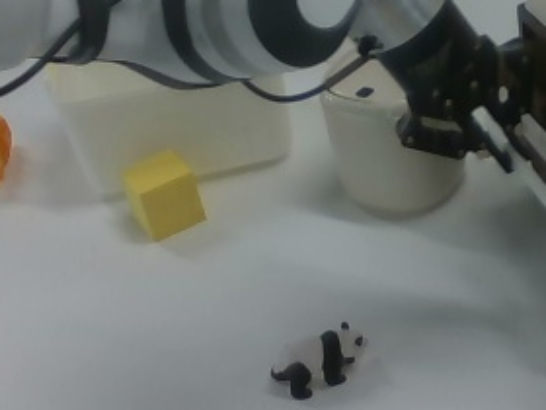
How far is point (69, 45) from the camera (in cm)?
77.0
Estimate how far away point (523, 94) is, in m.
0.960
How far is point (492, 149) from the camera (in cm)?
98.4
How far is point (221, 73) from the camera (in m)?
0.816
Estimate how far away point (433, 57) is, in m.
0.894
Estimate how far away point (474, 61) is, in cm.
93.4
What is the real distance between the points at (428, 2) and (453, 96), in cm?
10.4
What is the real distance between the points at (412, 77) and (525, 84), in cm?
10.5
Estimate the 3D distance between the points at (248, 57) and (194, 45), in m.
0.045
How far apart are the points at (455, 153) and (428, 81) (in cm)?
9.3
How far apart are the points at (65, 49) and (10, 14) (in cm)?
15.9
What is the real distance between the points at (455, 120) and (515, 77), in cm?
6.0
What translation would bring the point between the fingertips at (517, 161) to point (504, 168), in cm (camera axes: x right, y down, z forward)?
-1.3, 0.6, -1.3
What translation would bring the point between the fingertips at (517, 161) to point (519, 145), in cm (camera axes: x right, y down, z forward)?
0.0, -1.3, -2.2
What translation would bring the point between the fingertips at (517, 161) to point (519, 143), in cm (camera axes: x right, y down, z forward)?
0.0, -1.5, -2.3
